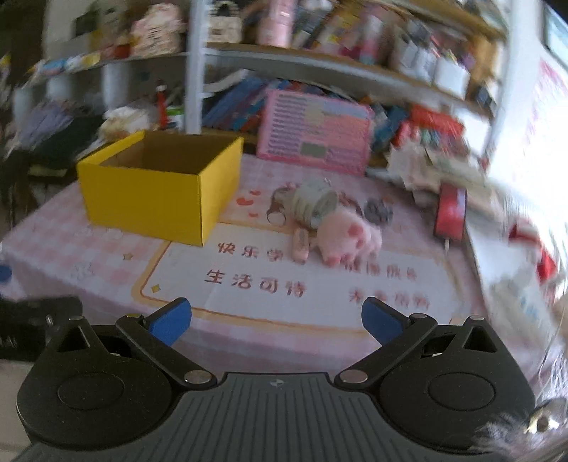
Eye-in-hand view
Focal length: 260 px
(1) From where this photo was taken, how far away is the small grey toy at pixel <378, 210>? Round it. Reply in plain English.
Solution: Somewhere near 0.49 metres.
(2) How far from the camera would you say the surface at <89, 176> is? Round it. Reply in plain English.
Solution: About 0.34 metres from the camera.
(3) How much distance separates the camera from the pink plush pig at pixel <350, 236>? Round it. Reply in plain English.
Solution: Approximately 0.37 metres.
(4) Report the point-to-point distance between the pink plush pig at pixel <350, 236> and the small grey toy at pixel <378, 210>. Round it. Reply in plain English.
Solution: I get 0.16 metres.
